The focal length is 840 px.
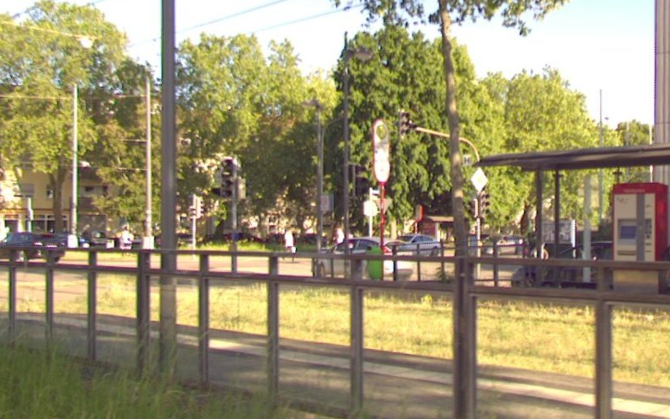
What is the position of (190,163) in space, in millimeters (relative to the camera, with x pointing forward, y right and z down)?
(71831, -11820, -3699)

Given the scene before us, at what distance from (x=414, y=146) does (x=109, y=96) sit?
35.0m

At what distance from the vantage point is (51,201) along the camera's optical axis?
8127cm

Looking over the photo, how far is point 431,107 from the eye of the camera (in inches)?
2409

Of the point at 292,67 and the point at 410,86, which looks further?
the point at 292,67

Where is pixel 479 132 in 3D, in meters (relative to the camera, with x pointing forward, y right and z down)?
(66.83, 11.72, -5.96)

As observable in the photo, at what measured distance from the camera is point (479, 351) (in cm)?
983

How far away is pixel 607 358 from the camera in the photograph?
8.88 meters

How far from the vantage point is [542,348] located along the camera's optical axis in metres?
9.58

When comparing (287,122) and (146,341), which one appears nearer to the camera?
(146,341)

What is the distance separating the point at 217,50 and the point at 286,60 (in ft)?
20.2

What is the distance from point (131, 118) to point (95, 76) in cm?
474

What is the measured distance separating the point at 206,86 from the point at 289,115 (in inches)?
327

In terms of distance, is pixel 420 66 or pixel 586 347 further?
pixel 420 66

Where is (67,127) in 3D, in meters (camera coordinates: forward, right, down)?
(72.90, -22.10, -6.62)

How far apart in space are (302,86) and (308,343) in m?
67.7

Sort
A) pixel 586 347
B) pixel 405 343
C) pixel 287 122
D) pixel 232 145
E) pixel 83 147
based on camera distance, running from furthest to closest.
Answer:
pixel 287 122
pixel 83 147
pixel 232 145
pixel 405 343
pixel 586 347

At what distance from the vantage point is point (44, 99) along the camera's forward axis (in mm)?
72002

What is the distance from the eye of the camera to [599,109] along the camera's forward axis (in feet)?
143

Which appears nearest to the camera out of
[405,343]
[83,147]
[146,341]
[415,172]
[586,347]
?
[146,341]

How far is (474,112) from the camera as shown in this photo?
66.8m

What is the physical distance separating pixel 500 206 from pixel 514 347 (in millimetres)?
55884

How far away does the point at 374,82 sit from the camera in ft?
194
